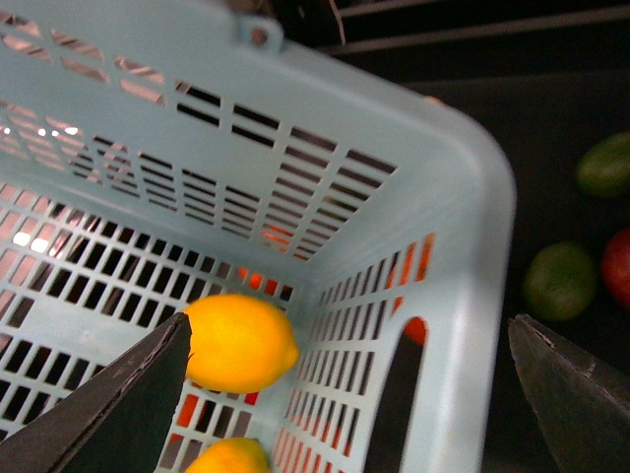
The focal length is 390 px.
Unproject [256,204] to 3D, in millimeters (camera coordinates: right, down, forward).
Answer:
(-39, -25, 263)

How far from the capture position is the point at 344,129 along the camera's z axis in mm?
182

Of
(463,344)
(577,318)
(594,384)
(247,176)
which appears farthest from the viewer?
(577,318)

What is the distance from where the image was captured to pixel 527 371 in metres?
0.093

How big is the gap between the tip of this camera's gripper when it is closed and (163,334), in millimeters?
44

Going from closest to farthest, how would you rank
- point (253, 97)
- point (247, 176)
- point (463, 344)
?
1. point (463, 344)
2. point (253, 97)
3. point (247, 176)

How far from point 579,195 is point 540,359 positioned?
44.5 cm

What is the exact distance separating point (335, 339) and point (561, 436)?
18.6cm

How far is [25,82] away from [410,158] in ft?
0.681

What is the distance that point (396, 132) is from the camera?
0.176 metres

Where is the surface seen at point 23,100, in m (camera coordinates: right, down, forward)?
(-0.168, -0.081, 0.223)

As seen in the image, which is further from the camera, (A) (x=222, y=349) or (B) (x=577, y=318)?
(B) (x=577, y=318)

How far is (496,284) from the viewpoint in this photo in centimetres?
15.4

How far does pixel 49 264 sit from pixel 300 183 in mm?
226

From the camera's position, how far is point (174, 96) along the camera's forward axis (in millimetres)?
190

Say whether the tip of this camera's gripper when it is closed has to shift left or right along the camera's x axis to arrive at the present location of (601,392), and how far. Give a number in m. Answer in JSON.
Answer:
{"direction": "right", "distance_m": 0.045}

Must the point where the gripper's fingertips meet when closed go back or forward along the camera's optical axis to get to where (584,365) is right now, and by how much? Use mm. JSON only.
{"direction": "back", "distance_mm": 23}

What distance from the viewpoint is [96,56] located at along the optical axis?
189 mm

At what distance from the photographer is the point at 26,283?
0.298m

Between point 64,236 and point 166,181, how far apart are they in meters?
0.119

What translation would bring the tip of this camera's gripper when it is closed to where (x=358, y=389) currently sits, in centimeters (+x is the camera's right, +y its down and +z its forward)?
(1.5, 5.6, 10.6)

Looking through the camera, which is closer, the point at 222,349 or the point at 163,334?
the point at 163,334

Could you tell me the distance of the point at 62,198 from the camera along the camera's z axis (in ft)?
1.037

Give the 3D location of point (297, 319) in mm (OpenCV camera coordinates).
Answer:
(-15, 67, 337)

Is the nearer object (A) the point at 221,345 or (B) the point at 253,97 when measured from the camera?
(B) the point at 253,97

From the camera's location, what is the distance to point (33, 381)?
0.283 meters

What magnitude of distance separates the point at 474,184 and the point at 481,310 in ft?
0.177
